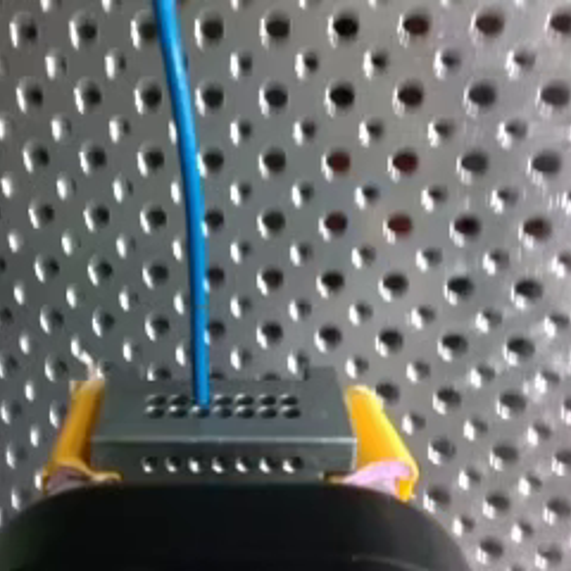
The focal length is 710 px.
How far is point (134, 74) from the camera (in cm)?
22.7
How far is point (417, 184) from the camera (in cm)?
22.2
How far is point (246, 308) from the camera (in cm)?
24.9
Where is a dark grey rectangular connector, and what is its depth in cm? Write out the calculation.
Location: (270, 434)
Endpoints: (98, 424), (348, 424)
Size in the image = 348 - 98 = 250 px
True size ≈ 3.9 cm
Distance = focal length × true size / size in the image = 710 × 3.9 / 250 = 11.1 cm
